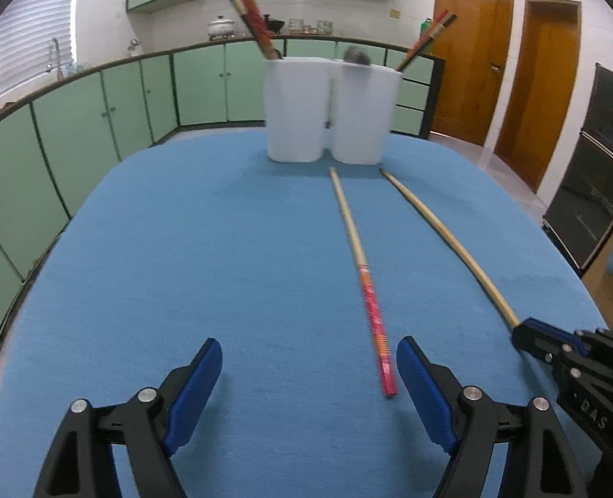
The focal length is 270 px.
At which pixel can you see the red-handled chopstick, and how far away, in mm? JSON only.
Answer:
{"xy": [369, 294], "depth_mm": 158}

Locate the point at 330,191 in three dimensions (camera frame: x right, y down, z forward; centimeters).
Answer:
(2.3, -5.6, 25.2)

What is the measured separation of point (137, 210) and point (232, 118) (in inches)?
82.14

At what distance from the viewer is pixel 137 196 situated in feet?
0.793

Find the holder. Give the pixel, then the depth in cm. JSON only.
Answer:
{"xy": [361, 115], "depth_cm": 25.6}

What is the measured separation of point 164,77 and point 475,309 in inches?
93.09

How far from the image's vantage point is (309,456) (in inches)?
3.59

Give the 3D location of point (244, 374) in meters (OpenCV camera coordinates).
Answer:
(-0.032, 0.063, 0.120)

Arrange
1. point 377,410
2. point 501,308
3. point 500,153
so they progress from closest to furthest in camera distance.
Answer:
point 377,410
point 501,308
point 500,153

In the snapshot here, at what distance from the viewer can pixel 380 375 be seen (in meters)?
0.122

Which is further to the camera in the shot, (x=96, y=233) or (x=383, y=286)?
(x=96, y=233)

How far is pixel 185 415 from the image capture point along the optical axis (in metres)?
0.066

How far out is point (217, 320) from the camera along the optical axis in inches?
5.61

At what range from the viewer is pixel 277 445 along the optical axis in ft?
0.309

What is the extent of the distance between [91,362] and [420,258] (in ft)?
0.783

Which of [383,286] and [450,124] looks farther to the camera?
[450,124]

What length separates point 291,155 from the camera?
0.949 feet

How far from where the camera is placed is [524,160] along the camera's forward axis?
6.105 ft

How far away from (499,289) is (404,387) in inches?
4.83
